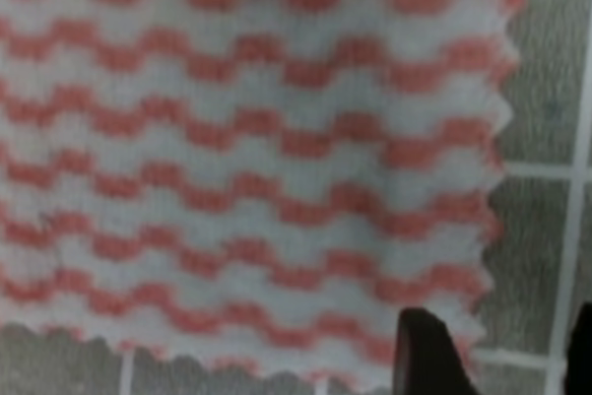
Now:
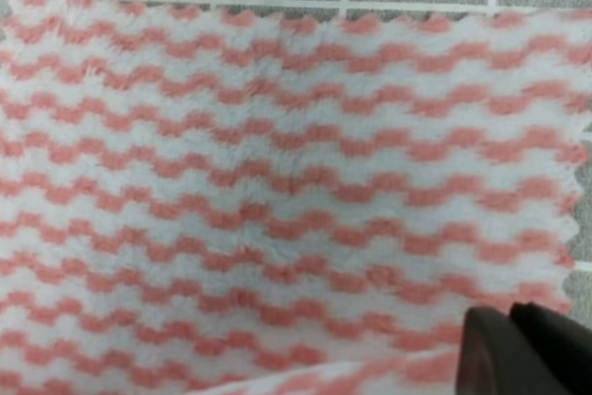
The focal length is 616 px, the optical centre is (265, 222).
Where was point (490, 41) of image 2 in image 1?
out of view
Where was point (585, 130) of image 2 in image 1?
out of view
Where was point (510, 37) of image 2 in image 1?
out of view
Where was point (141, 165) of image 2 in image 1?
out of view
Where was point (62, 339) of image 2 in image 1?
out of view
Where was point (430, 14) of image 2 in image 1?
out of view
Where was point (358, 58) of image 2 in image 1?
out of view
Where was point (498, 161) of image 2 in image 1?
out of view
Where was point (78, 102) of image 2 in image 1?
out of view
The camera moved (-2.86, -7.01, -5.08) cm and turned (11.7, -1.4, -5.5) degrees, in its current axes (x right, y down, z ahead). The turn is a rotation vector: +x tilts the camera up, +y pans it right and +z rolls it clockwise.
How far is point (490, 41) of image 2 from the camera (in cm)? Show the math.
Same point in image 1: out of view, so can't triangulate
Depth by eye ≈ 19.6 cm
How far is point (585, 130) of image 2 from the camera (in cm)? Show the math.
Same point in image 1: out of view, so can't triangulate
Depth by eye ≈ 18.5 cm
